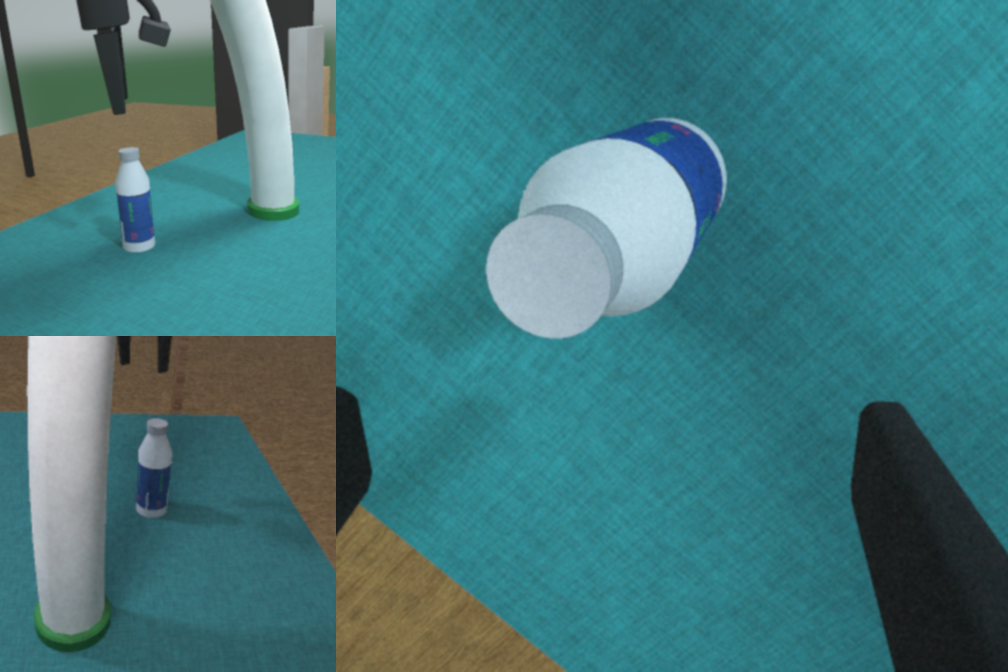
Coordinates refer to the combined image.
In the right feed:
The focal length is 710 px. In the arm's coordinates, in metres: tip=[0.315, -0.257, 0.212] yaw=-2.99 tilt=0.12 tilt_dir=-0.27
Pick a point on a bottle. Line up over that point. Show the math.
Bottle: pixel (606, 227)
Where the gripper would land: (743, 184)
Error right in the picture ≈ -0.023 m
Error up in the picture ≈ 0.012 m (as if seen from straight overhead; perspective puts the point's pixel below the landing spot)
Picture right, in the arm's axes = (cos(yaw), sin(yaw)) = (cos(-2.99), sin(-2.99)) = (-0.989, -0.151)
Picture up, in the arm's axes = (-sin(yaw), cos(yaw)) = (0.151, -0.989)
Move = error right * picture right + error up * picture up = -0.023 * (-0.989, -0.151) + 0.012 * (0.151, -0.989) = (0.025, -0.008) m
New position = tip + move = (0.315, -0.257) + (0.025, -0.008) = (0.340, -0.265) m
Distance to move = sqrt(0.025^2 + (-0.008)^2) = 0.026 m
Lined up before the move (within 0.02 m)? 0.026 >= 0.02, so no
